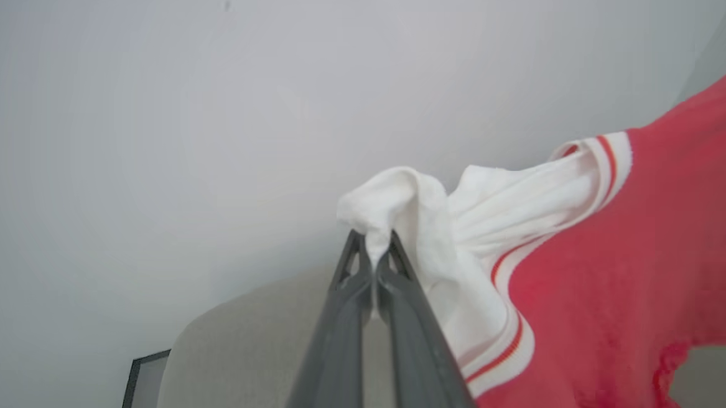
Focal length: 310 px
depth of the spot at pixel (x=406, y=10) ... 33.1 cm.
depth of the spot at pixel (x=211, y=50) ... 34.3 cm.
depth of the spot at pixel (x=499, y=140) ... 48.6 cm.
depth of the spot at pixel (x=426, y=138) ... 47.0 cm.
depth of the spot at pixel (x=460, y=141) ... 48.0 cm.
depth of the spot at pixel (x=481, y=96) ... 42.5 cm.
